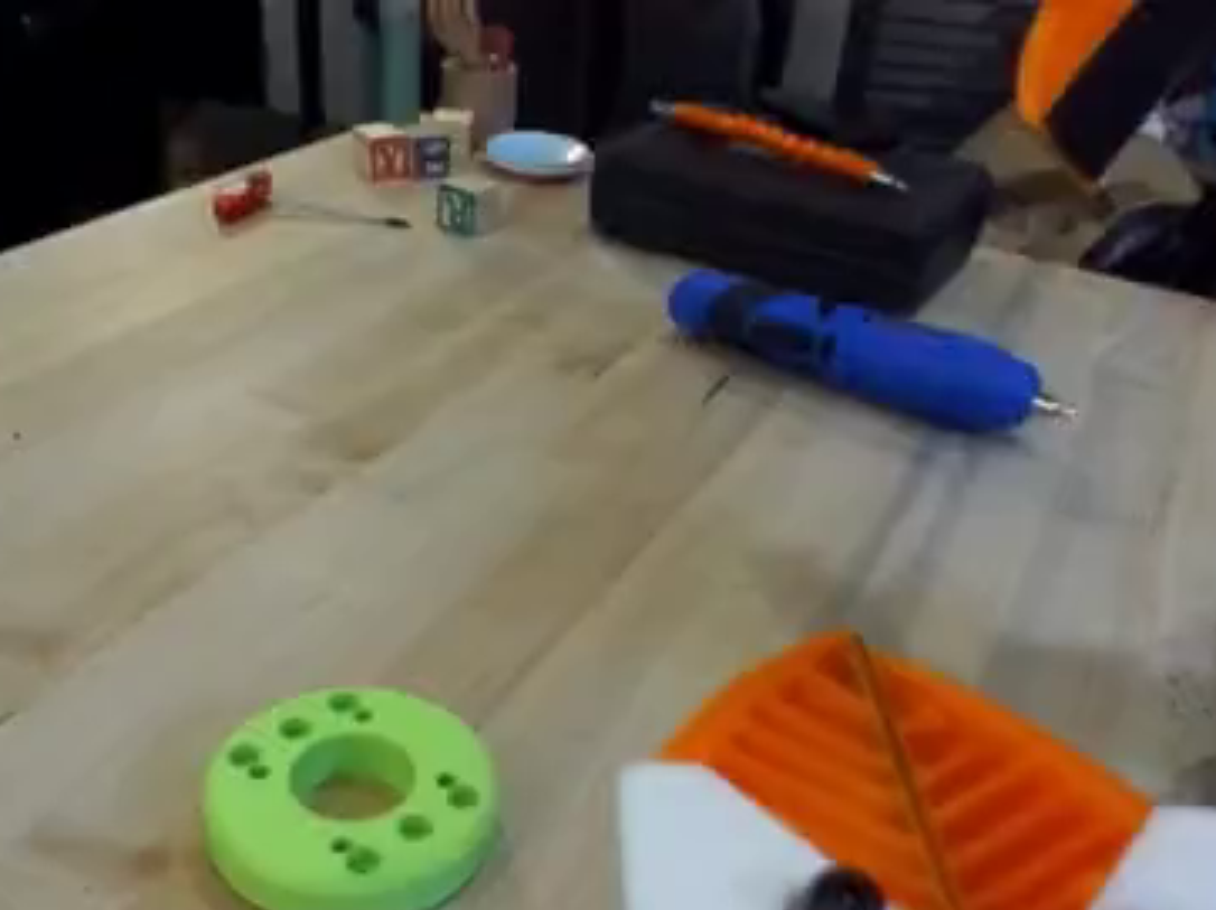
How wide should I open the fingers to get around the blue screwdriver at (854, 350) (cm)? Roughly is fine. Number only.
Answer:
5
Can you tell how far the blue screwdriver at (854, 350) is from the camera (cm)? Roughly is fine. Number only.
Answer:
65
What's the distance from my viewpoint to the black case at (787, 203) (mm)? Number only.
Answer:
753
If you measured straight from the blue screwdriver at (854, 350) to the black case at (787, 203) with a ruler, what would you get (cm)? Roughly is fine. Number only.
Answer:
15
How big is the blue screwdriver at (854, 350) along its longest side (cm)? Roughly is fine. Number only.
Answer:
23
